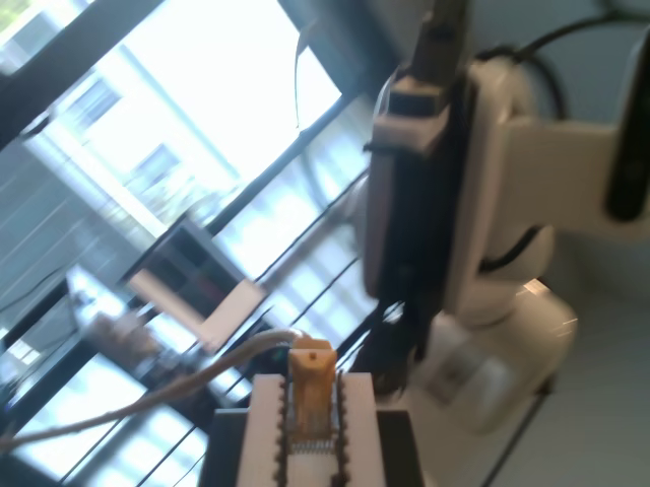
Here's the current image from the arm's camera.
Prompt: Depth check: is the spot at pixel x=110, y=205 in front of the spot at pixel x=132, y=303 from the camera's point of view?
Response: no

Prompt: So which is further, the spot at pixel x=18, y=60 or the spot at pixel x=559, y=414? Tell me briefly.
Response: The spot at pixel x=559, y=414 is the farther one.

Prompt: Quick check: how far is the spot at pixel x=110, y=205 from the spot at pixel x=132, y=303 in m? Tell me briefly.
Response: Looks like 0.81 meters.

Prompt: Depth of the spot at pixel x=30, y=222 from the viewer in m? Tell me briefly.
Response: Somewhere near 2.96 meters.

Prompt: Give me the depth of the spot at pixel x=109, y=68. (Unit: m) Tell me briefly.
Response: I'd say 2.81 meters.

